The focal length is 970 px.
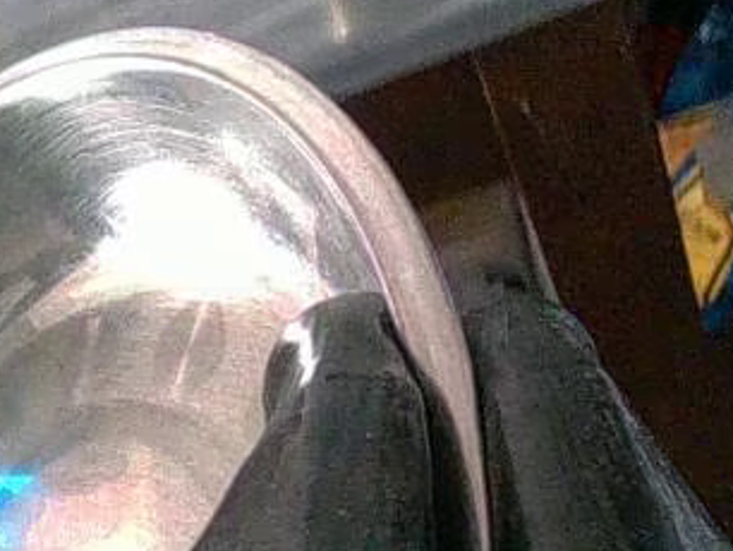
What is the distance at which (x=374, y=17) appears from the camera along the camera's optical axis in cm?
37.7

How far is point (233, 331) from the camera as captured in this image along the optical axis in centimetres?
15.3

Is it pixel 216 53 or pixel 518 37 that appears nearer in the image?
pixel 216 53

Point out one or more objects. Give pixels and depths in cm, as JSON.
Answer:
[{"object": "steel plate", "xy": [8, 511], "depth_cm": 17.5}]

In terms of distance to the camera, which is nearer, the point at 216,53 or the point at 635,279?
the point at 216,53

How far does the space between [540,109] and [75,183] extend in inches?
10.44

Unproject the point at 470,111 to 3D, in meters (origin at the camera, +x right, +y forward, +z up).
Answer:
(0.043, 0.398, 0.066)

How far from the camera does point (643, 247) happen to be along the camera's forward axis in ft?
1.477

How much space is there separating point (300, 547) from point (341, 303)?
0.033m

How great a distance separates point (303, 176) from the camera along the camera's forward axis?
0.120 metres

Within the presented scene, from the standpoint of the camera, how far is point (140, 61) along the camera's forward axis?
0.138 meters

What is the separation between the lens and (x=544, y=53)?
37.7 centimetres

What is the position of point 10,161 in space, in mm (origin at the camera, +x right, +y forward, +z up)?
(-59, 163, 19)

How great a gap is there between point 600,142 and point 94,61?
0.990 feet

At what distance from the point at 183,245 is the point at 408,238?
77 mm

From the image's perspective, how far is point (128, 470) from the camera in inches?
6.26

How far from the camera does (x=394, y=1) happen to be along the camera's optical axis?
382 millimetres

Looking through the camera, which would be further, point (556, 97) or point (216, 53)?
point (556, 97)
